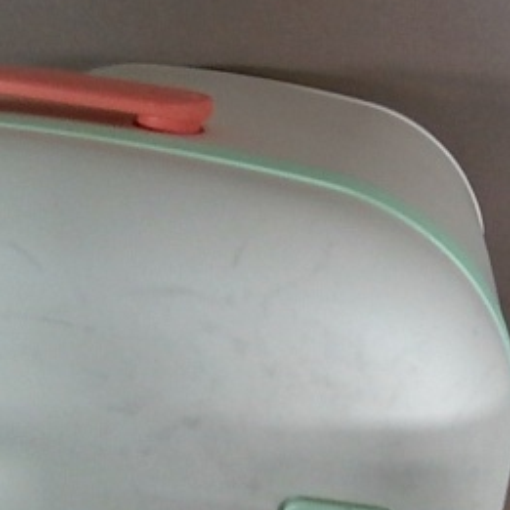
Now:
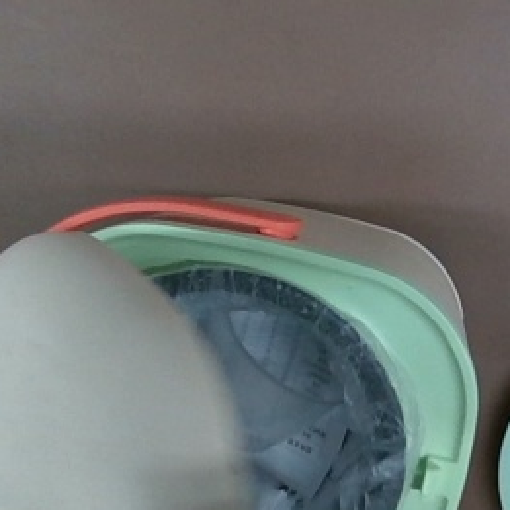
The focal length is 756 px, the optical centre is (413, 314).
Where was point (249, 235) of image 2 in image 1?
[115, 130]
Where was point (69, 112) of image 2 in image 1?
out of view
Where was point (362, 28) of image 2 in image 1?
out of view
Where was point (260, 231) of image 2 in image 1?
[140, 122]
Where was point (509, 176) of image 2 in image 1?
out of view
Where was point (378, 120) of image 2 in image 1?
out of view
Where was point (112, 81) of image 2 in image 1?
out of view
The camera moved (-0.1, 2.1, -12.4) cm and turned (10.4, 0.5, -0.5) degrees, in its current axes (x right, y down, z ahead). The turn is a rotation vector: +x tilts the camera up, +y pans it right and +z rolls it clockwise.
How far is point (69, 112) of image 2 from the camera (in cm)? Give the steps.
Match in image 1: out of view, so can't triangulate
Estimated depth ≈ 43.9 cm
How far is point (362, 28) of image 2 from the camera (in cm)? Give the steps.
Match in image 1: out of view, so can't triangulate
Estimated depth ≈ 41.7 cm
